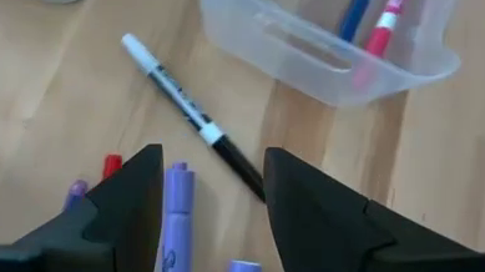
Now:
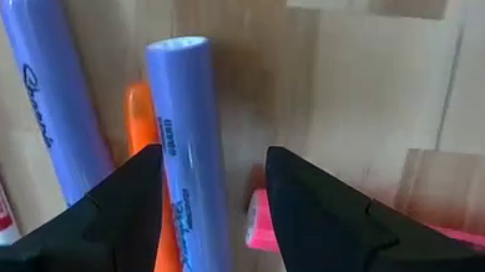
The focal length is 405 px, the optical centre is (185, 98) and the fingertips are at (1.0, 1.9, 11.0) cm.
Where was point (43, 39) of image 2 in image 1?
[181, 240]
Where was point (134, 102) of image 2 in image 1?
out of view
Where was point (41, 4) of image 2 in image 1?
[185, 222]
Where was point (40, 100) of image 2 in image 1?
out of view
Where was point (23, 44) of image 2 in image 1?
[171, 239]
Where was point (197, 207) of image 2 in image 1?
out of view
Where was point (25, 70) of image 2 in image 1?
[169, 253]
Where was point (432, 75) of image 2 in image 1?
out of view
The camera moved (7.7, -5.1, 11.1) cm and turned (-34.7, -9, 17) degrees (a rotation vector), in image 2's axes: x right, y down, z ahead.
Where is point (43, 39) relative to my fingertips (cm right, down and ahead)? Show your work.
In image 1: (181, 240)
Lens distortion: small
Without the rotation = (181, 240) rotated by (34.7, 9, -17) degrees = (250, -25)
Shift in x = 250 - 43 = 207 px
Pixels from centre = 250 - 185 = 65 px
Depth = (focal length × move right - pixels from centre × move ahead) / shift = (405 × 7.7 - 65 × 11.1) / 207 = (3118.5 - 721.5) / 207 = 2397 / 207 = 11.6 cm
Right of the camera = (x - centre x) × depth / focal length = (43 - 185) × 11.6 / 405 = -4.1 cm
Down from the camera = (y - centre y) × depth / focal length = (39 - 98) × 11.6 / 405 = -1.7 cm
From the fingertips = (right, down, depth) - fingertips = (-4.1, -1.7, 11.6) - (1.0, 1.9, 11.0) = (-5.1, -3.6, 0.6) cm
If I closed now, would that point be between the fingertips? no
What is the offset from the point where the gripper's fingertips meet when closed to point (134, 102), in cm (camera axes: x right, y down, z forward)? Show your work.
In image 1: out of view, so can't triangulate
Estimated depth ≈ 12.3 cm
Right of the camera = (x - centre x) × depth / focal length = (134 - 185) × 12.3 / 405 = -1.5 cm
Down from the camera = (y - centre y) × depth / focal length = (102 - 98) × 12.3 / 405 = 0.1 cm
From the fingertips = (right, down, depth) - fingertips = (-1.5, 0.1, 12.3) - (1.0, 1.9, 11.0) = (-2.5, -1.8, 1.3) cm
If I closed now, would that point be between the fingertips? no
